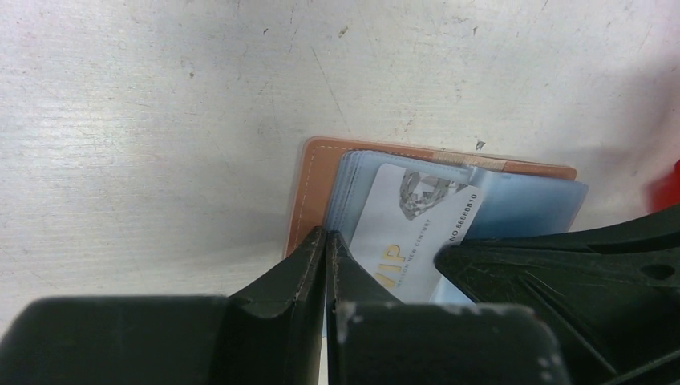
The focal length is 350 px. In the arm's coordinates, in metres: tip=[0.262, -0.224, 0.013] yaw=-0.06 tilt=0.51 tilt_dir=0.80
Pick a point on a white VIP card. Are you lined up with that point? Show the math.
White VIP card: at (421, 208)
Where the gripper would land: (320, 225)
Offset right in the image ≈ 0.047 m
Offset up in the image ≈ 0.005 m
Image right, in the arm's axes = (cos(yaw), sin(yaw)) = (cos(-0.06), sin(-0.06)) = (0.998, -0.060)
Image up, in the arm's axes = (-sin(yaw), cos(yaw)) = (0.060, 0.998)
Move = offset right * image right + offset up * image up = 0.047 * (0.998, -0.060) + 0.005 * (0.060, 0.998) = (0.047, 0.002) m
New position = tip + move = (0.262, -0.224) + (0.047, 0.002) = (0.309, -0.222) m
Distance to move = sqrt(0.047^2 + 0.002^2) = 0.047 m
Lined up (within 0.02 m)? 0.047 >= 0.02, so no
